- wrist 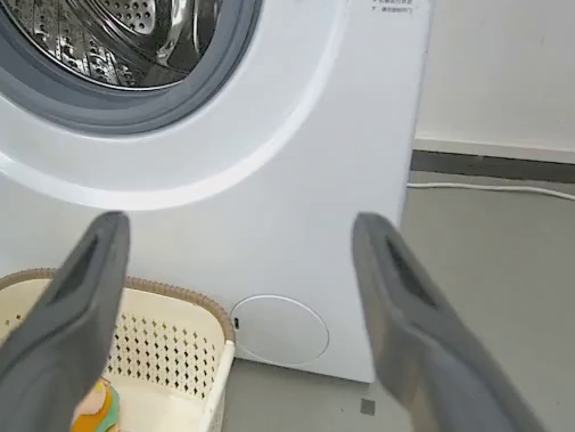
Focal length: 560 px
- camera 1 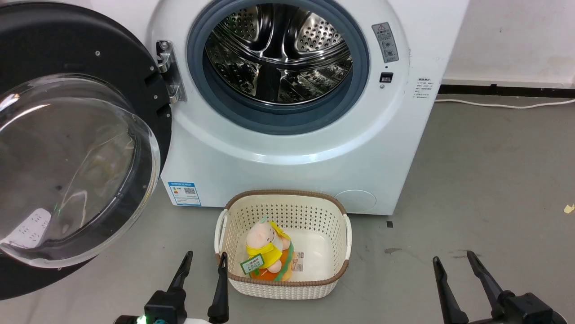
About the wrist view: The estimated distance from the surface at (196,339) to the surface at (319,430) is 18 cm.
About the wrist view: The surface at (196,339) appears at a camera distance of 62 cm.
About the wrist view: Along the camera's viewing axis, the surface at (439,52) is 98 cm out.
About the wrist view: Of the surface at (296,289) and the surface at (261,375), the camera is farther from the surface at (261,375).
